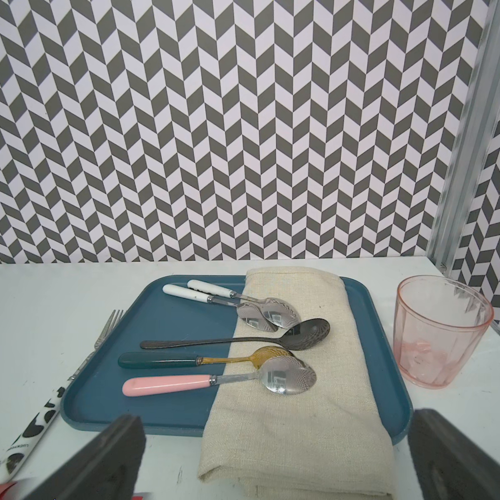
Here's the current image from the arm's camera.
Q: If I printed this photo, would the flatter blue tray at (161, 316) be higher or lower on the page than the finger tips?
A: higher
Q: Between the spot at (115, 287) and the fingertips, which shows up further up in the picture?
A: the spot at (115, 287)
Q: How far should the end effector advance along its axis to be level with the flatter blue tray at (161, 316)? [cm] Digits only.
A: 23.9
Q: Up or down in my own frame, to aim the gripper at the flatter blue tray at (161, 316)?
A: down
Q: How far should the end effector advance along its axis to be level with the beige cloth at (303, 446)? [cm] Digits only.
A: 6.6
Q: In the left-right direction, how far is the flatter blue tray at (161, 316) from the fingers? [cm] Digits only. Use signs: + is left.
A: 12.8
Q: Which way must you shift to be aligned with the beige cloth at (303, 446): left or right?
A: right
